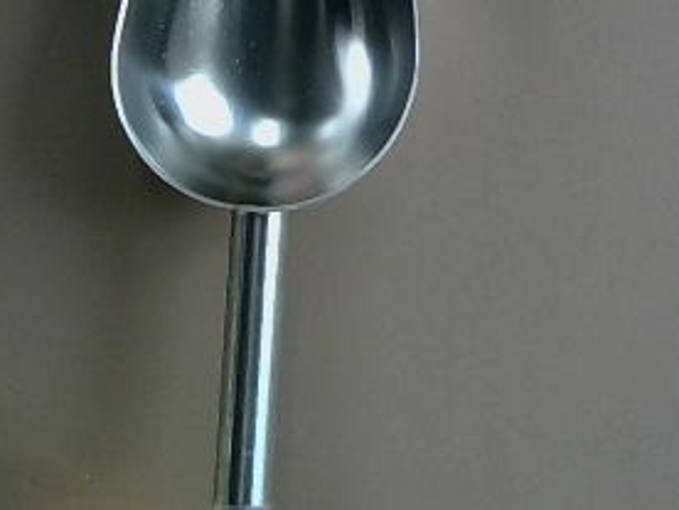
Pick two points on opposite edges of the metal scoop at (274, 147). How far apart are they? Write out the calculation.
True size ≈ 7.8 cm
Opposite edges: (136, 147), (385, 147)
Apparent size = 385 − 136 = 249 px
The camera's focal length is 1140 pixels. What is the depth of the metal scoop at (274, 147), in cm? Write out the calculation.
Depth = focal length × true size ÷ apparent size = 1140 × 7.8 ÷ 249 = 35.7 cm
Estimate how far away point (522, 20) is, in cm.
39.3
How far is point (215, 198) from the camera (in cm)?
35.4
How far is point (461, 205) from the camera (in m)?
0.398
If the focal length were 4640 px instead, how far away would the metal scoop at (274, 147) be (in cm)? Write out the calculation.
Depth = focal length × true size ÷ apparent size = 4640 × 7.8 ÷ 249 = 145.3 cm
